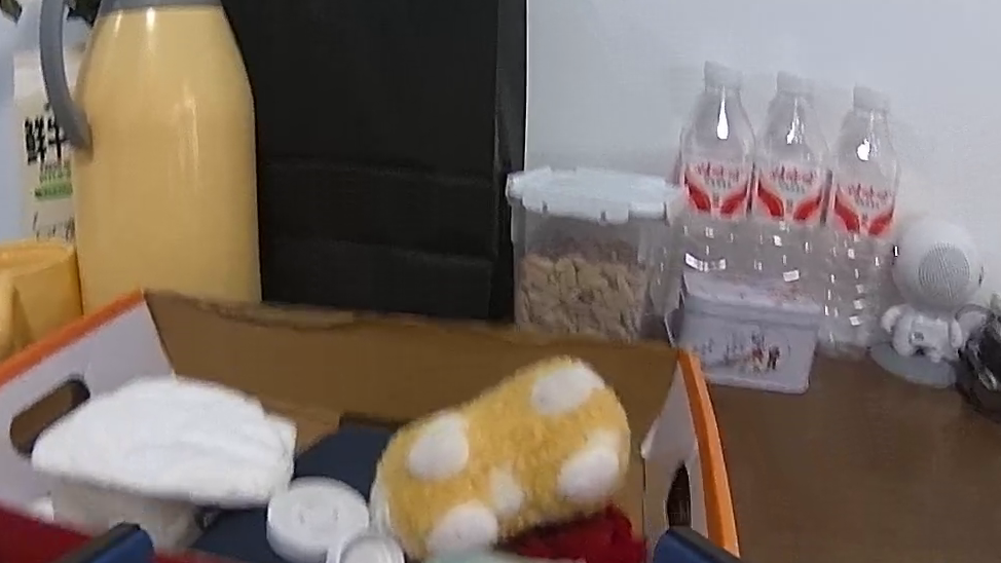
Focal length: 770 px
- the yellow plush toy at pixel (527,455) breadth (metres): 0.05
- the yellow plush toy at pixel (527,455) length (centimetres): 10
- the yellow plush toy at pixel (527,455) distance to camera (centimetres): 27
